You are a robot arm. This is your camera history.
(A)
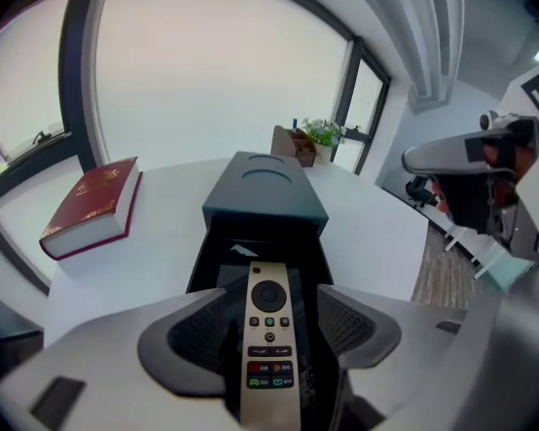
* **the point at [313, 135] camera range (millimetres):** 537
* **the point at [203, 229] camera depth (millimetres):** 222
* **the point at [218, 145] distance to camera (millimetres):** 751
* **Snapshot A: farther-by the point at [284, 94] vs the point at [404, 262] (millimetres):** 562
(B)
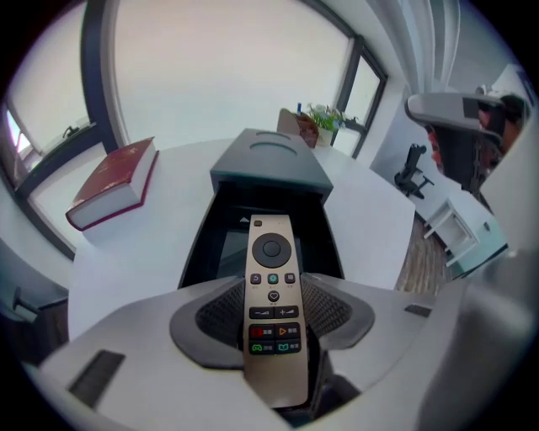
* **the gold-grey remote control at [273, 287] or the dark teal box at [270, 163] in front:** gold-grey remote control
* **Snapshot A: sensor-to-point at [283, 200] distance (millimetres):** 185
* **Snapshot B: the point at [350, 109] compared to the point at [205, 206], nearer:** point at [205, 206]
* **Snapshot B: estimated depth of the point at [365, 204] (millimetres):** 258
